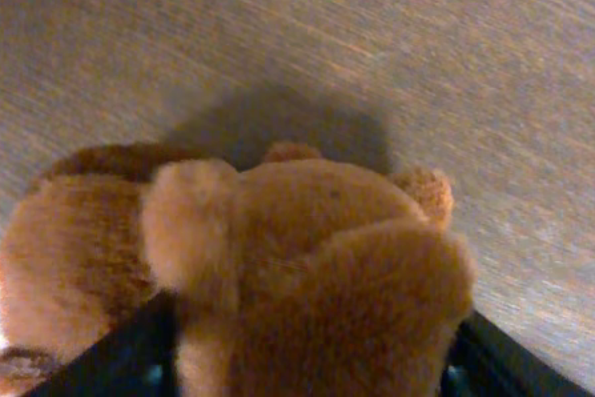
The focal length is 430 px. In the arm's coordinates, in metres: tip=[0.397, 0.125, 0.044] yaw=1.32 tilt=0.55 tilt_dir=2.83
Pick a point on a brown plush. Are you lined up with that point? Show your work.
Brown plush: pixel (302, 252)
Spot straight below the gripper: (304, 311)
Gap right in the picture ≈ -0.001 m
Gap up in the picture ≈ 0.015 m
Picture right, in the arm's axes = (cos(yaw), sin(yaw)) = (cos(1.32), sin(1.32)) = (0.248, 0.969)
Picture up, in the arm's axes = (-sin(yaw), cos(yaw)) = (-0.969, 0.248)
Move = gap right * picture right + gap up * picture up = -0.001 * (0.248, 0.969) + 0.015 * (-0.969, 0.248) = (-0.015, 0.003) m
New position = tip + move = (0.397, 0.125) + (-0.015, 0.003) = (0.382, 0.128) m
Distance to move = sqrt((-0.015)^2 + 0.003^2) = 0.015 m
Lined up (within 0.02 m)? 0.015 < 0.02, so yes
